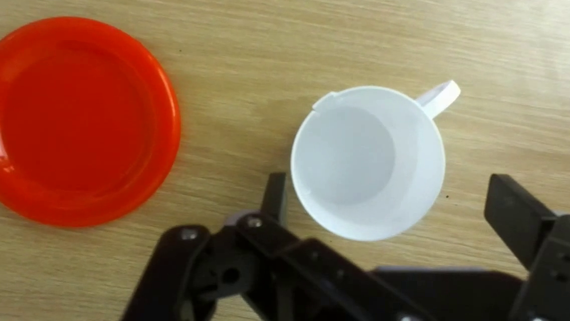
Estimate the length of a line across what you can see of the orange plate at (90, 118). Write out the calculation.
Physical size ≈ 13.5 cm
Edge pixels: (89, 19), (89, 225)
Apparent size = 225 − 19 = 206 px
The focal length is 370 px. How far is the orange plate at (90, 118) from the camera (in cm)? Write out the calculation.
Depth = focal length × physical size ÷ apparent size = 370 × 13.5 ÷ 206 = 24.2 cm
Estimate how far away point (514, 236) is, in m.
0.14
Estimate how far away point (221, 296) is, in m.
0.12
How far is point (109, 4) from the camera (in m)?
0.25
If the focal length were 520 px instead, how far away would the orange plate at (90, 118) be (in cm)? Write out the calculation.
Depth = focal length × physical size ÷ apparent size = 520 × 13.5 ÷ 206 = 34.1 cm
